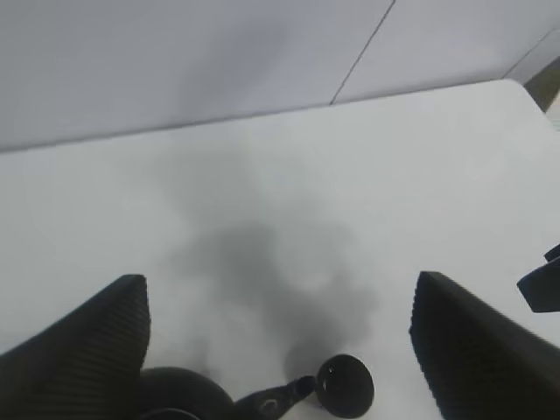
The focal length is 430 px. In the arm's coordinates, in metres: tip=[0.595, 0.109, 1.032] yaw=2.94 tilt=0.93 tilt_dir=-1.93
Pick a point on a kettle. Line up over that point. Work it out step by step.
Kettle: pixel (175, 394)
Where the gripper would land: (204, 399)
Error right in the image ≈ -0.021 m
Error up in the image ≈ 0.003 m
Image right, in the arm's axes = (cos(yaw), sin(yaw)) = (cos(2.94), sin(2.94)) = (-0.980, 0.200)
Image up, in the arm's axes = (-sin(yaw), cos(yaw)) = (-0.200, -0.980)
Move = error right × image right + error up × image up = -0.021 × (-0.980, 0.200) + 0.003 × (-0.200, -0.980) = (0.020, -0.007) m
Target = tip + move = (0.595, 0.109) + (0.020, -0.007) = (0.615, 0.102) m
Distance to move = √(0.020² + (-0.007)²) = 0.021 m
Lined up before the move (within 0.02 m)? 0.021 ≥ 0.02, so no
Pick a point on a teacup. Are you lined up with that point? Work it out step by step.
Teacup: pixel (346, 385)
Where the gripper would land: (204, 399)
Error right in the image ≈ 0.132 m
Error up in the image ≈ 0.022 m
Image right, in the arm's axes = (cos(yaw), sin(yaw)) = (cos(2.94), sin(2.94)) = (-0.980, 0.200)
Image up, in the arm's axes = (-sin(yaw), cos(yaw)) = (-0.200, -0.980)
Move = error right × image right + error up × image up = 0.132 × (-0.980, 0.200) + 0.022 × (-0.200, -0.980) = (-0.134, 0.005) m
Target = tip + move = (0.595, 0.109) + (-0.134, 0.005) = (0.461, 0.114) m
Distance to move = √((-0.134)² + 0.005²) = 0.134 m
Lined up (within 0.02 m)? 0.134 ≥ 0.02, so no
